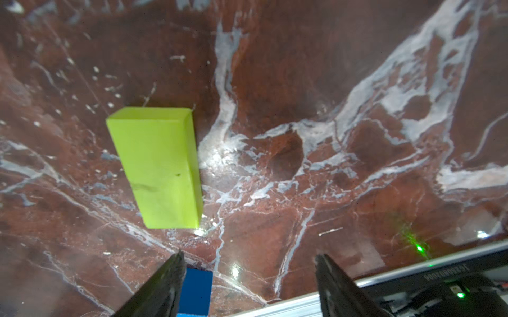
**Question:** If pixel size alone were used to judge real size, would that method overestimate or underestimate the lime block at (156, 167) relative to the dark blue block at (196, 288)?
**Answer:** Overestimate.

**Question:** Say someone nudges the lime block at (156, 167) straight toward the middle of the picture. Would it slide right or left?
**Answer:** Right.

